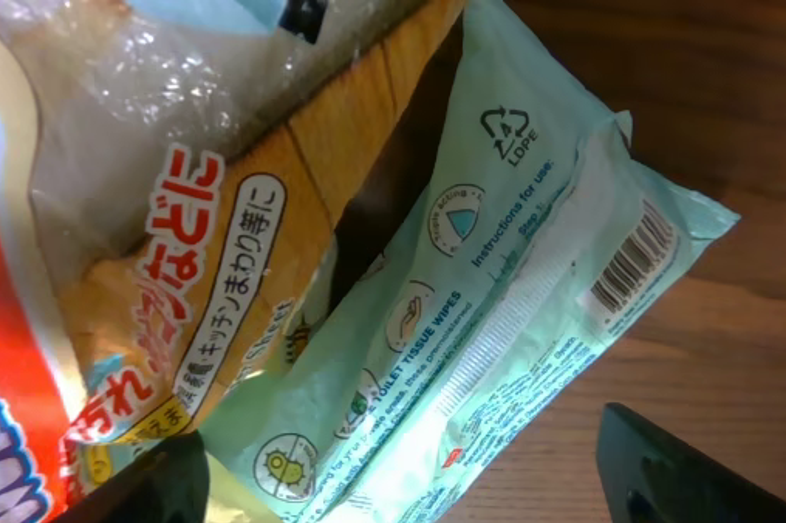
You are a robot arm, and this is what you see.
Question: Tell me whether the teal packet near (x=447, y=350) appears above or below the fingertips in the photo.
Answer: Above.

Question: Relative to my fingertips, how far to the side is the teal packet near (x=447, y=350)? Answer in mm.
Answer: Right by 12 millimeters.

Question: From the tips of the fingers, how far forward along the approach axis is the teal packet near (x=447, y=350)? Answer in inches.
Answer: 0.3 inches.

